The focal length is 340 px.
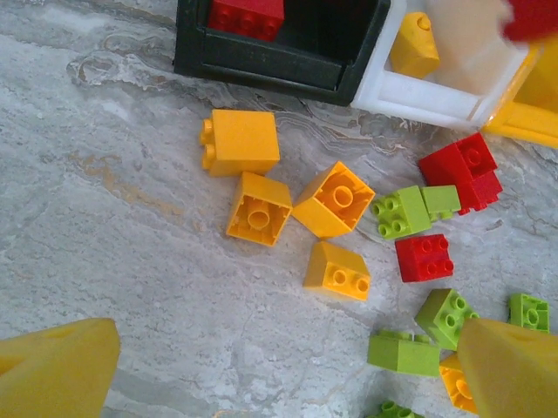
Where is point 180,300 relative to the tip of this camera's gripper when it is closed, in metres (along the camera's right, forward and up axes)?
(-0.061, 0.106, -0.018)

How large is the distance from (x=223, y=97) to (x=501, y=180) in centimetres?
26.6

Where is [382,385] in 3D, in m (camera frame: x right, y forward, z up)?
(0.067, 0.230, -0.119)

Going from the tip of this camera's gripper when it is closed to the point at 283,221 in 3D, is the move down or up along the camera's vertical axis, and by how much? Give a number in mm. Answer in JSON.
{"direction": "up", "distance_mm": 28}

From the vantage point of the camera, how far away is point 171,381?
187 millimetres

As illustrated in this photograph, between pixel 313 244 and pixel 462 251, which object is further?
pixel 462 251

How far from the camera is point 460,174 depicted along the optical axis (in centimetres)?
25.3

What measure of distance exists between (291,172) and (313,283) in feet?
0.260

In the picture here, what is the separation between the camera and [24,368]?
6.4 centimetres

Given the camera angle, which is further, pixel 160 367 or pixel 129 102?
pixel 129 102

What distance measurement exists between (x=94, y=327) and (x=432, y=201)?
22.3 centimetres

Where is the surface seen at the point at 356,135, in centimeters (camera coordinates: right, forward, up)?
(5.8, 27.2, 5.9)

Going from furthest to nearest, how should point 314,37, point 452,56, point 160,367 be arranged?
point 452,56 > point 314,37 > point 160,367

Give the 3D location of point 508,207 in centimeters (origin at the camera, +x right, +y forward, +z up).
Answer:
(21.0, 31.5, 0.2)

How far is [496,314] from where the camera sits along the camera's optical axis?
0.919ft

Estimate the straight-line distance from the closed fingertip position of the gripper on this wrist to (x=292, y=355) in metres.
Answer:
0.134

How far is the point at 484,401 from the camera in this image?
8.2cm

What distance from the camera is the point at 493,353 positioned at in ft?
0.258

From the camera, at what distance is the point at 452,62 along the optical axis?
299 mm

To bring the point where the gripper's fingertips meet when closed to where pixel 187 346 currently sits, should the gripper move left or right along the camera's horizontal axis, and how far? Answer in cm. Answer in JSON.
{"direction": "left", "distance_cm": 5.6}

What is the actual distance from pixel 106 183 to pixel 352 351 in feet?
0.619

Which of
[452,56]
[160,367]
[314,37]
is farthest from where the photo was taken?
[452,56]

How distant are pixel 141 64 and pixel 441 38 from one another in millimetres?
265

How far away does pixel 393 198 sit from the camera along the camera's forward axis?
0.237 metres

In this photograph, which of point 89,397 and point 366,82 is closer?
point 89,397

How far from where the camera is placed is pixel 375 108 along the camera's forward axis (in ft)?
0.806

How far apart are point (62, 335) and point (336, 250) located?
168 mm
